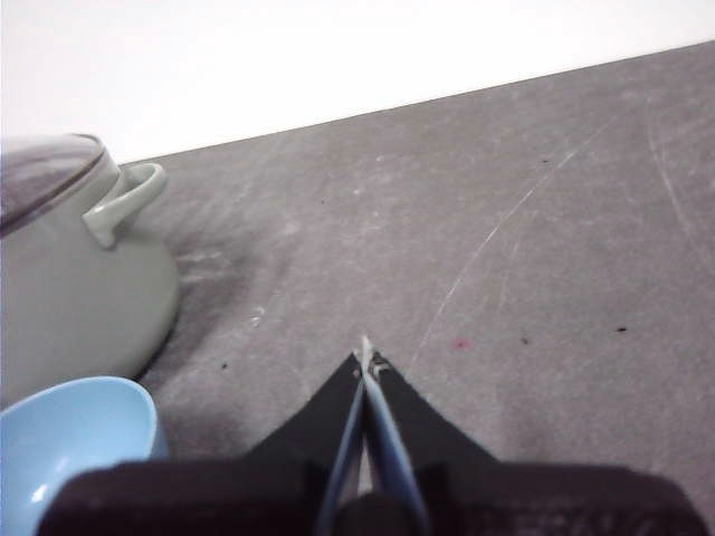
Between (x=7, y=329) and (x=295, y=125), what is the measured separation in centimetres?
57.4

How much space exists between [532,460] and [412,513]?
179 mm

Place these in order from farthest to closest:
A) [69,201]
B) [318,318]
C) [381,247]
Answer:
[381,247] → [318,318] → [69,201]

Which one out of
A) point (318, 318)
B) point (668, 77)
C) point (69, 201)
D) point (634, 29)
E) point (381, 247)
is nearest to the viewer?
point (69, 201)

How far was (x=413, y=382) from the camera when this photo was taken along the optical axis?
0.29 m

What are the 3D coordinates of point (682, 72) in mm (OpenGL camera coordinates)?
(371, 229, -593)

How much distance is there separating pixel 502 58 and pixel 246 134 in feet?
1.29

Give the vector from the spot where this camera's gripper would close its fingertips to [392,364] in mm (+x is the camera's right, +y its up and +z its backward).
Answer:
(16, -33, -170)

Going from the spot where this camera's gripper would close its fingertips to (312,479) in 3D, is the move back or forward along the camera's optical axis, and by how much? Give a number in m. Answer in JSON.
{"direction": "back", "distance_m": 0.073}

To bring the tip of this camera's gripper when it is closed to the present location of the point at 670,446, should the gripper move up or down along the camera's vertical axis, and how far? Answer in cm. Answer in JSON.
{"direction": "down", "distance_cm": 5.3}

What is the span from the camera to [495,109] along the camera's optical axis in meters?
0.63

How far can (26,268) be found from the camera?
0.27 metres

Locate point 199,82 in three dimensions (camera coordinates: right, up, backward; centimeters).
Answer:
(-24.6, 27.1, -74.4)

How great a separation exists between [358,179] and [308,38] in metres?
0.27

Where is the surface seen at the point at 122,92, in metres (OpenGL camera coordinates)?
(-0.366, 0.262, -0.760)

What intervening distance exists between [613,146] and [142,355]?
17.18 inches

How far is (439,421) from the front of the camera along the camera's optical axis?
92 mm

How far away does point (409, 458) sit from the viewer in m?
0.08

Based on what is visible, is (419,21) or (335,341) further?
(419,21)

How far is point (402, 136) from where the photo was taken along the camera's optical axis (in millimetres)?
632

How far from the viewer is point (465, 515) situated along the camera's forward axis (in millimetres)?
53

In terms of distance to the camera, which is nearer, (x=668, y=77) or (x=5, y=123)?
(x=668, y=77)

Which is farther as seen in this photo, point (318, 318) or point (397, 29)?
point (397, 29)

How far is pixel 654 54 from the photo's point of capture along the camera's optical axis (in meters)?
0.67

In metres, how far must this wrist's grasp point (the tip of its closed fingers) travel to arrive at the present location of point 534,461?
0.14

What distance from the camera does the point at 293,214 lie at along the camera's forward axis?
1.693 ft

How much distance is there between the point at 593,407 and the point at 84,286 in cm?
28.3
